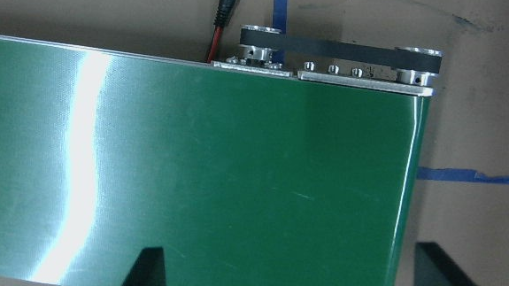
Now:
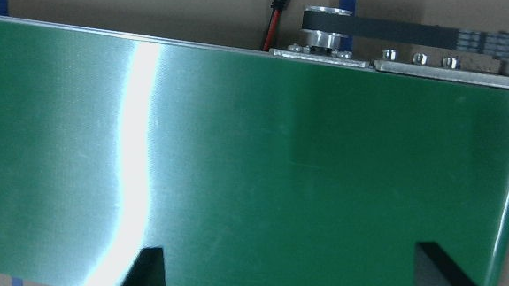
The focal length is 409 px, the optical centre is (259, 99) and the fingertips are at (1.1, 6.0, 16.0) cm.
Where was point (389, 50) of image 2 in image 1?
[309, 63]
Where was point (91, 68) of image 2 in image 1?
[43, 77]
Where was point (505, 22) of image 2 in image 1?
[406, 39]
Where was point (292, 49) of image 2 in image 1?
[230, 61]
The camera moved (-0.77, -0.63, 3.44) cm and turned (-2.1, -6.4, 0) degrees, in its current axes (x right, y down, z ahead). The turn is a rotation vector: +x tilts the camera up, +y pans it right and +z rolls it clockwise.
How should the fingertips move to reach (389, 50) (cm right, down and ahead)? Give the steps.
In image 1: (309, 63)
Lens distortion: small
Corrected for the turn = (309, 63) rotated by (2.1, 6.4, 0) degrees = (357, 47)
Shift in x = 357 − 389 = -32 px
Pixels from centre = 357 − 259 = 98 px
Depth = (focal length × move right − pixels from centre × move ahead) / shift = (409 × (-0.77) − 98 × 3.44) / (-32) = (-314.93 − 337.12) / (-32) = -652.05 / (-32) = 20.4 cm
Right of the camera = (x − centre x) × depth / focal length = (389 − 259) × 20.4 / 409 = 6.5 cm
Down from the camera = (y − centre y) × depth / focal length = (50 − 99) × 20.4 / 409 = -2.4 cm
From the fingertips = (right, down, depth) − fingertips = (6.5, -2.4, 20.4) − (1.1, 6.0, 16.0) = (5.4, -8.4, 4.4) cm
If I closed now, would that point be between the fingertips? no
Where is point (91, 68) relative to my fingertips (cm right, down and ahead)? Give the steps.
In image 1: (43, 77)
Lens distortion: small
Corrected for the turn = (43, 77) rotated by (2.1, 6.4, 0) degrees = (98, 63)
Shift in x = 98 − 91 = 7 px, too small to triangulate
Estimated depth ≈ 21.7 cm
Right of the camera = (x − centre x) × depth / focal length = (91 − 259) × 21.7 / 409 = -8.9 cm
Down from the camera = (y − centre y) × depth / focal length = (68 − 99) × 21.7 / 409 = -1.6 cm
From the fingertips = (right, down, depth) − fingertips = (-8.9, -1.6, 21.7) − (1.1, 6.0, 16.0) = (-10.0, -7.6, 5.7) cm
If I closed now, would that point be between the fingertips? no
